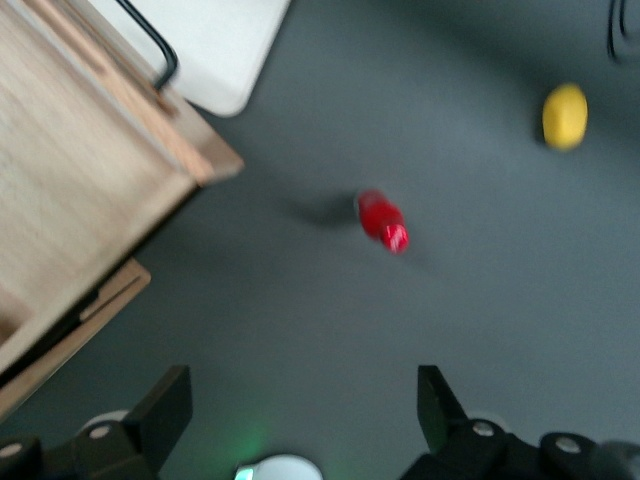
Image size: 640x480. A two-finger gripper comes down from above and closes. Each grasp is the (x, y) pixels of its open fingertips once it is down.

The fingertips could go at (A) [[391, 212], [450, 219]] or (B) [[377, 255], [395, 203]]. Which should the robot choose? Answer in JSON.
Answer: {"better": "B", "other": "finger_hits_object"}

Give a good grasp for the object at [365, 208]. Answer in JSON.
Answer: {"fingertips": [[368, 240], [405, 211]]}

